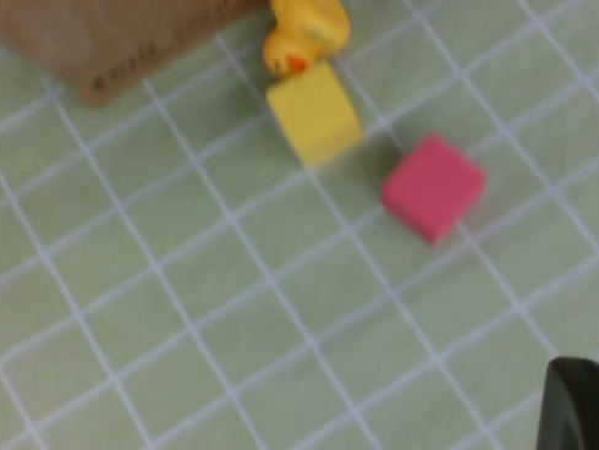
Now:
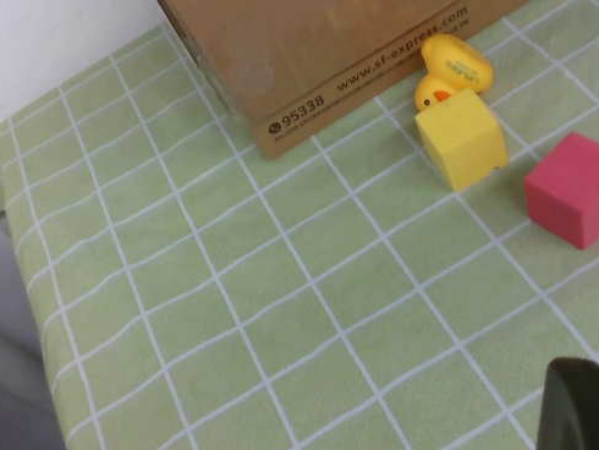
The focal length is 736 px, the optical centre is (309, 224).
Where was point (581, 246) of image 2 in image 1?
[430, 241]
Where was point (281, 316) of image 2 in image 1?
[125, 305]
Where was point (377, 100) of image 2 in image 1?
[219, 39]
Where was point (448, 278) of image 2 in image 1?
[299, 268]
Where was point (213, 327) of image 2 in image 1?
[48, 315]
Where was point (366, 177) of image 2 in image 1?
[210, 139]
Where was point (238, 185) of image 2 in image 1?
[58, 137]
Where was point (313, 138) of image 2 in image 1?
[145, 82]
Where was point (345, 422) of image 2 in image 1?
[199, 422]
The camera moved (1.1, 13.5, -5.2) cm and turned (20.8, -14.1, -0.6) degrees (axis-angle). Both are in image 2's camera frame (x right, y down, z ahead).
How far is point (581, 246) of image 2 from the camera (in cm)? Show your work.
Same point in image 1: (430, 241)
Lens distortion: small
Corrected for the turn = (430, 241) rotated by (-20.8, 14.1, 0.6) degrees = (648, 540)
Parallax in y = 540 - 246 = 294 px
Pixels from centre = 540 - 224 = 316 px
Depth = (focal length * move down - pixels from centre * move ahead) / parallax = (736 * 13.5 - 316 * (-5.2)) / 294 = (9936 - (-1643.2)) / 294 = 11579.2 / 294 = 39.4 cm
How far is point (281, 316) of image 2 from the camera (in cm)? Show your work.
Same point in image 1: (125, 305)
Lens distortion: small
Corrected for the turn = (125, 305) rotated by (-20.8, 14.1, 0.6) degrees = (299, 593)
Parallax in y = 593 - 316 = 277 px
Pixels from centre = 593 - 224 = 369 px
Depth = (focal length * move down - pixels from centre * move ahead) / parallax = (736 * 13.5 - 369 * (-5.2)) / 277 = (9936 - (-1918.8)) / 277 = 11854.8 / 277 = 42.8 cm
